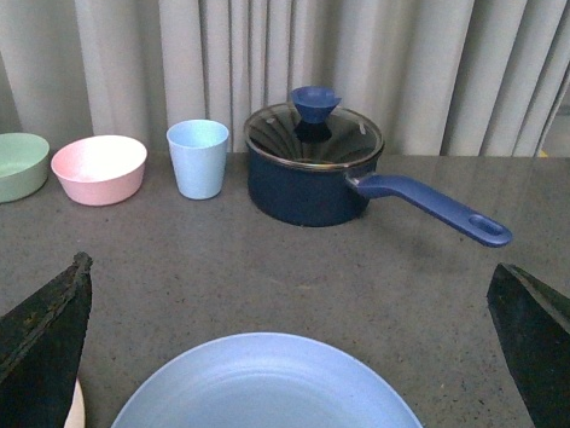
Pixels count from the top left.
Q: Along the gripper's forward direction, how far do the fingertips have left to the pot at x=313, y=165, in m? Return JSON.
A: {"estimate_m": 0.378}
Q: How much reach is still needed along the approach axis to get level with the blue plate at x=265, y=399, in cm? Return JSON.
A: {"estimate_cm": 15.4}
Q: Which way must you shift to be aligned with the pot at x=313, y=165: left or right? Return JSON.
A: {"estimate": "right"}
